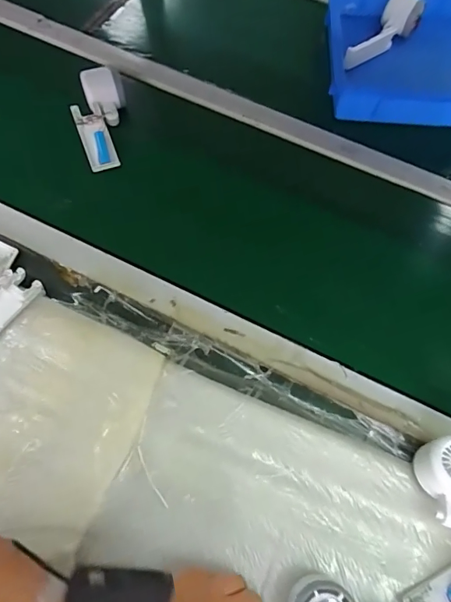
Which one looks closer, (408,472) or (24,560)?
(24,560)

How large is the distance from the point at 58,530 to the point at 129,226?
0.45 meters

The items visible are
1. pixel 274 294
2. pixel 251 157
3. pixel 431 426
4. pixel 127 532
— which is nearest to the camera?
pixel 127 532

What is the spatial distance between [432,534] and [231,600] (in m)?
0.22

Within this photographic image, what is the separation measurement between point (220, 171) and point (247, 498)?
464mm

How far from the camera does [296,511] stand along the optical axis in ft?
1.49

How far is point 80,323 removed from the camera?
1.713 ft

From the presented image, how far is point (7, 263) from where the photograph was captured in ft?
1.80

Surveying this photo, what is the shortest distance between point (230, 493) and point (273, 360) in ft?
0.52

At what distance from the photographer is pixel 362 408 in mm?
500

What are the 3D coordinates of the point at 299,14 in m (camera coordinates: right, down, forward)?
(0.144, -0.554, 0.849)

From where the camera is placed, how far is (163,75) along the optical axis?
720 millimetres

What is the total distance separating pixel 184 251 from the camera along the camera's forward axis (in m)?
0.77

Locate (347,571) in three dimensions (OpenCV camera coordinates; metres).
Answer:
(0.122, 0.268, 0.426)

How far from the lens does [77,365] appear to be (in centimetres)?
49.8

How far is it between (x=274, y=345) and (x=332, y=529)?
0.21 meters

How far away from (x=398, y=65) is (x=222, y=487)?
0.77 meters

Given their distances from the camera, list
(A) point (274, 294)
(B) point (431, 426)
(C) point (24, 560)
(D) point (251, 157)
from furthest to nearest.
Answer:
1. (A) point (274, 294)
2. (D) point (251, 157)
3. (B) point (431, 426)
4. (C) point (24, 560)

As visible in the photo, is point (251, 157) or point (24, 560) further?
point (251, 157)

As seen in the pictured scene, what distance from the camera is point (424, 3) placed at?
0.74 m

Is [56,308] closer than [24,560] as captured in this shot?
No

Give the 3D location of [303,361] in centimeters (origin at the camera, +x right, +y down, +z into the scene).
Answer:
(9.4, 7.3, 52.4)

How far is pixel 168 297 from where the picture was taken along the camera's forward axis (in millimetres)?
552
